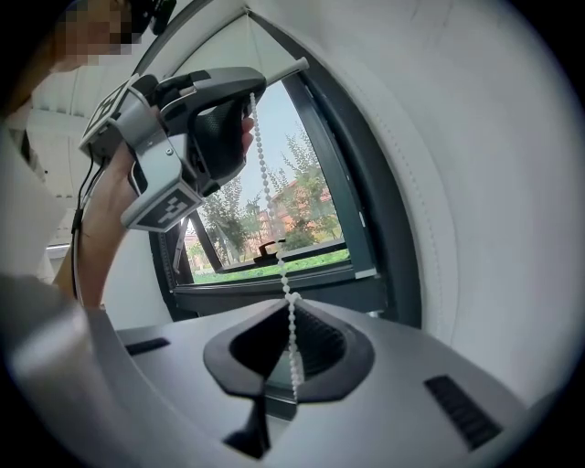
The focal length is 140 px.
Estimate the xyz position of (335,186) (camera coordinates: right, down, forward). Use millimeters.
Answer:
(67, -67, 198)

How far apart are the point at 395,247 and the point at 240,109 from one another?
0.230m

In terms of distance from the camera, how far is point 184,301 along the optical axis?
0.414m

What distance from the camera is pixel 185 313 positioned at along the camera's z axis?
459 millimetres

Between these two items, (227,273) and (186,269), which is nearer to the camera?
(186,269)

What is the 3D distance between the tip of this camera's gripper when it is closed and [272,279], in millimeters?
162

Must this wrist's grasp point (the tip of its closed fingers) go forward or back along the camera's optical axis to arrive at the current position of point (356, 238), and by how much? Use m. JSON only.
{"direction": "forward", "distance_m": 0.084}

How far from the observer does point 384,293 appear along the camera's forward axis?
0.622 ft

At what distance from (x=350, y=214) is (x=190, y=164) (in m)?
0.200

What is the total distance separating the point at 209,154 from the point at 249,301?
295 millimetres

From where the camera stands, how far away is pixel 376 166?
14.6 cm

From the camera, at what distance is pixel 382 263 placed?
17.5 centimetres

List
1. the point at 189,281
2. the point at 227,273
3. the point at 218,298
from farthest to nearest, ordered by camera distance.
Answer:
the point at 227,273
the point at 189,281
the point at 218,298

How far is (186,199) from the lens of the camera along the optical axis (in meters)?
0.104

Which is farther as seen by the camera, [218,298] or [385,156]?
[218,298]

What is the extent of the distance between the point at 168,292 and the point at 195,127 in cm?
63.1

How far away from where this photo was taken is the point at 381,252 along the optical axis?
0.561ft

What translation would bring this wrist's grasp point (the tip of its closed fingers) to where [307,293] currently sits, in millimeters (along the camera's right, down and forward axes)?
(36, 62, 131)

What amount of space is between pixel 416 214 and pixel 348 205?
0.092m

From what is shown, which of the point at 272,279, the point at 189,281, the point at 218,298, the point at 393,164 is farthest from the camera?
the point at 189,281

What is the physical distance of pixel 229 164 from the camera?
124 millimetres

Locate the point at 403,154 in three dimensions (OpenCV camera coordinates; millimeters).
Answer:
(111, -75, 104)

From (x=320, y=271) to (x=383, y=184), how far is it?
165mm

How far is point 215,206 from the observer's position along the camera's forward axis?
59.5 centimetres

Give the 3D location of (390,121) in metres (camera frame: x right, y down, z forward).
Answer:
(0.097, -0.108, 0.097)

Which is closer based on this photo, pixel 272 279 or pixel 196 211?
pixel 272 279

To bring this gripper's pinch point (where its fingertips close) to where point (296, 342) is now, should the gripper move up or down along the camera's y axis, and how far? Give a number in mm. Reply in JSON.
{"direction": "down", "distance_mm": 34}
